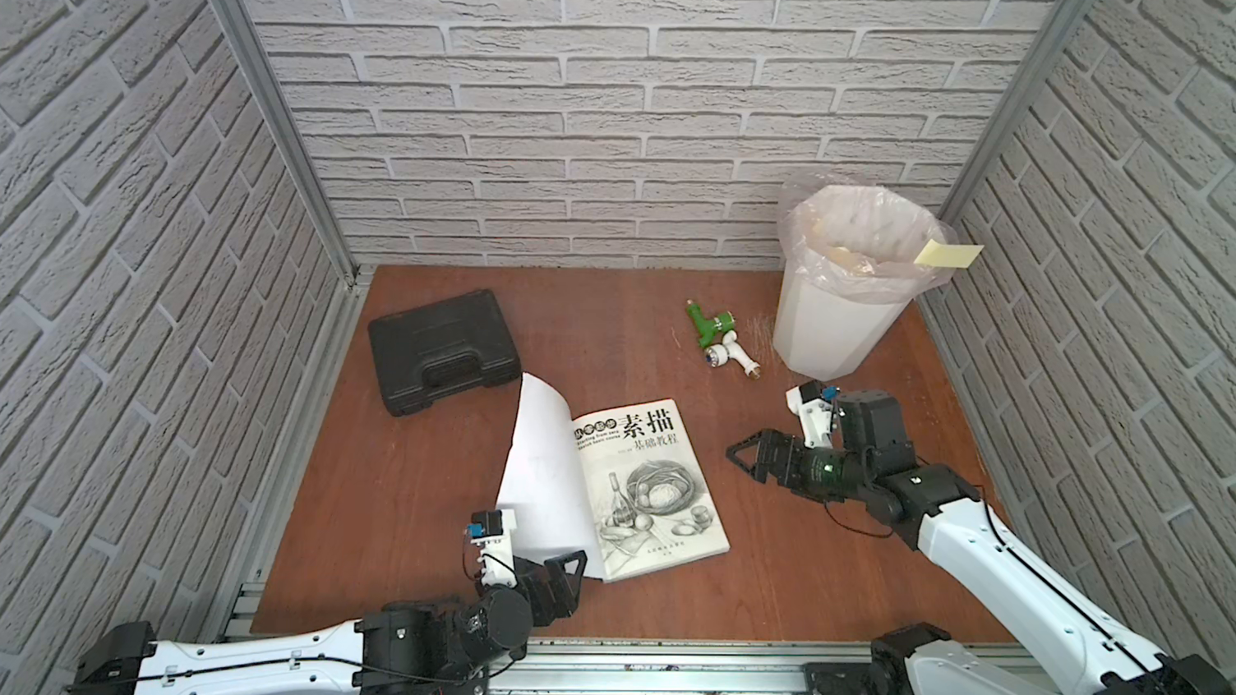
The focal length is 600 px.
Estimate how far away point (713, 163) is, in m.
1.071
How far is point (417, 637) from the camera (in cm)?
60.7
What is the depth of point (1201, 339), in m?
0.664
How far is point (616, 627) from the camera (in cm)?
81.2
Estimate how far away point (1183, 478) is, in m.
0.687
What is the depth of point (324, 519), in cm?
90.2
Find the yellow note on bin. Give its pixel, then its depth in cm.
(937, 255), 87.8 cm
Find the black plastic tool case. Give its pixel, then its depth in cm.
(425, 356), 102.1 cm
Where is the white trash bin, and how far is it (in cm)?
(848, 281), 84.3 cm
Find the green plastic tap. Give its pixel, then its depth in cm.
(712, 331), 111.7 cm
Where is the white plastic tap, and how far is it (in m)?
(730, 348), 1.083 m
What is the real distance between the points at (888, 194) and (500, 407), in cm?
72.7
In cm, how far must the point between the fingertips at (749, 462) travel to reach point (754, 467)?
9.4
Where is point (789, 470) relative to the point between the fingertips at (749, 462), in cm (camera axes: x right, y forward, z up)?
2.1, -10.7, 1.5
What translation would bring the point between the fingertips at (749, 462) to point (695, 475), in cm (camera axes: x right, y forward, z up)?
-6.0, 9.9, -4.1
